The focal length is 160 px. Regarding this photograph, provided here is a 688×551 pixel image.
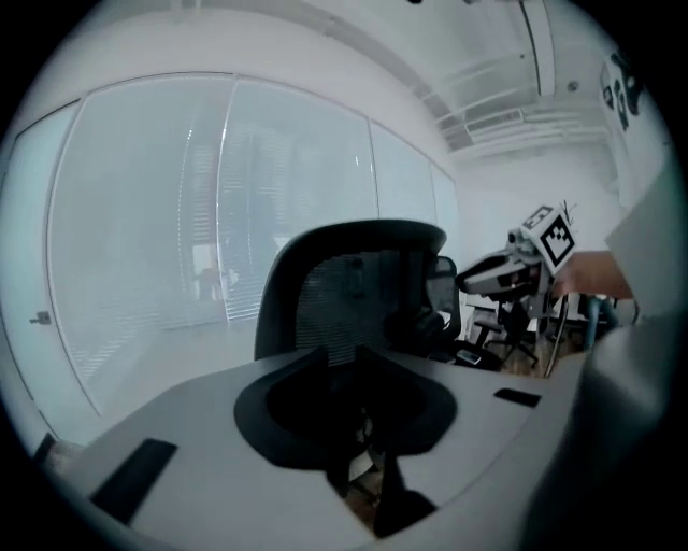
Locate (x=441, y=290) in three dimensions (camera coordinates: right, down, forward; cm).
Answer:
(74.6, 12.8, 110.9)

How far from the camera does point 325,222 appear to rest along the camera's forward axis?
0.961 metres

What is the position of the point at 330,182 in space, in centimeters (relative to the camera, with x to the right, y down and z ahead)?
(-7.6, -58.1, 95.8)

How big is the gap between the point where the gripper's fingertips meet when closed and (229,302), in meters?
0.813

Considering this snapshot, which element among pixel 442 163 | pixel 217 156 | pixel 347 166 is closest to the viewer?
pixel 217 156

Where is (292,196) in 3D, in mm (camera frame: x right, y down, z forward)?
(-275, -427, 833)

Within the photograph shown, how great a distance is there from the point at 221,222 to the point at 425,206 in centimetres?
187.9

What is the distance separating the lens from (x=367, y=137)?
1.103 meters

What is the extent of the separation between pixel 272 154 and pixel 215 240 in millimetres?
553

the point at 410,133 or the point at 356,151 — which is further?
the point at 410,133

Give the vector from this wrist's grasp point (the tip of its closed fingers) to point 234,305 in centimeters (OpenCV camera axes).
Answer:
(-53.8, 10.5, 59.7)

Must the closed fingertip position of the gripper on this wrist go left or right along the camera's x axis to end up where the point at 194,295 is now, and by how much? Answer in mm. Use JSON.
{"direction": "left", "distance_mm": 694}

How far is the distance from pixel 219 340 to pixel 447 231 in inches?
107.09

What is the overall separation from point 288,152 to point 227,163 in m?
0.347

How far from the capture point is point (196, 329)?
23.54 inches

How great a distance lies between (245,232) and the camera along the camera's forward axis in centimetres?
71.5

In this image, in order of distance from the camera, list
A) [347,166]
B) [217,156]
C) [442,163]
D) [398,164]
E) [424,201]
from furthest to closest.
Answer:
[442,163] → [424,201] → [398,164] → [347,166] → [217,156]

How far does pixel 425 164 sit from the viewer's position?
1.655 meters

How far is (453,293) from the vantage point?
1.140m

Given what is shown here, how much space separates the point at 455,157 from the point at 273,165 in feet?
10.268

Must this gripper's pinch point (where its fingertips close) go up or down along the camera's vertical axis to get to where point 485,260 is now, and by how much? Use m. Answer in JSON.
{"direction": "up", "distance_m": 0.075}

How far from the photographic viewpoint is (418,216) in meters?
1.566

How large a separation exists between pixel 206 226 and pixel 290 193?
0.464 meters

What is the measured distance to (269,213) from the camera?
0.771m

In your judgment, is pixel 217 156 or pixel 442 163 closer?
pixel 217 156

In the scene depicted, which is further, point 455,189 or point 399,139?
point 455,189

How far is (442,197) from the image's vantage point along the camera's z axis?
1947 mm
